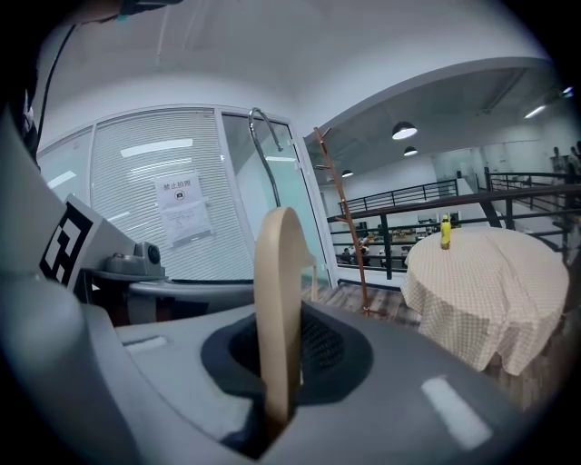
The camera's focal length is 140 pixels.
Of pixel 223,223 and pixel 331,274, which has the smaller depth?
Pixel 223,223
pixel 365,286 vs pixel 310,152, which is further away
Pixel 310,152
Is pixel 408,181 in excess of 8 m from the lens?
Nope
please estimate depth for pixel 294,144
~1.67 m
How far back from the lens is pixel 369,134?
~4.33 m
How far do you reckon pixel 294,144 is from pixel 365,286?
~1.84 m
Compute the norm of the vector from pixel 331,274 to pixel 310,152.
~4.89 m
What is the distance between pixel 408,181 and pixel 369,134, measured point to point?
~2.79 m
